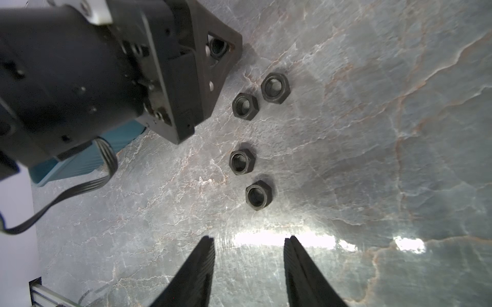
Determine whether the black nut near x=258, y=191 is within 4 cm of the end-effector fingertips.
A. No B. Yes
A. No
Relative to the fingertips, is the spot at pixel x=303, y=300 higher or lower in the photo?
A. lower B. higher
A. lower
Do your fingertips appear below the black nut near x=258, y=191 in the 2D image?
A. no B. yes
B. yes
